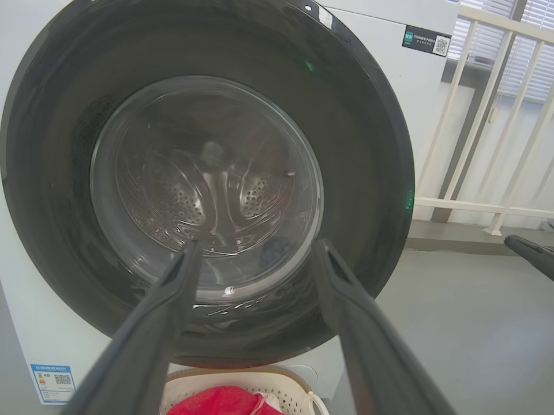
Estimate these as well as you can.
From where this photo was taken, how far away is the spot at <485, 92>?
Answer:
132.6 cm
From where this photo was taken, how far away is the spot at <253, 394>?
Answer:
46.0 cm
Which one is more distant from the lens: the spot at <431, 317> or the spot at <478, 118>?
Answer:
The spot at <478, 118>
